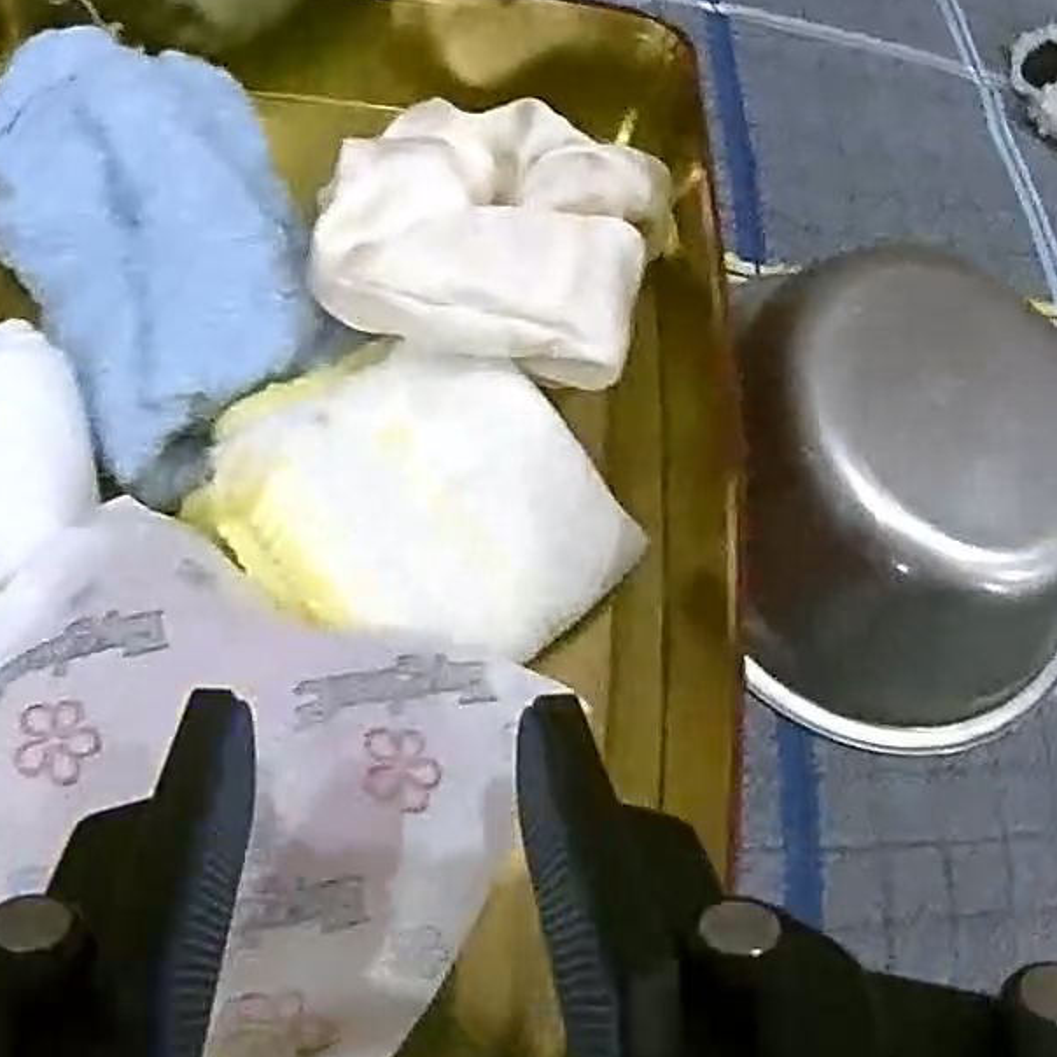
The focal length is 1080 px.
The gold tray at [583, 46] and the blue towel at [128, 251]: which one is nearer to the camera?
the blue towel
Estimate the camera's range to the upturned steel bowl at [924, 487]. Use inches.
8 in
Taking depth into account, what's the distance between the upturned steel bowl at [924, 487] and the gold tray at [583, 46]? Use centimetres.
14 cm
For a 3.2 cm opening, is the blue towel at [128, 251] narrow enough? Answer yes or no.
no
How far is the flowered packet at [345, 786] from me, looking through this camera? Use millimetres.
156 mm
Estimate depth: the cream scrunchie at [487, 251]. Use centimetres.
21 cm
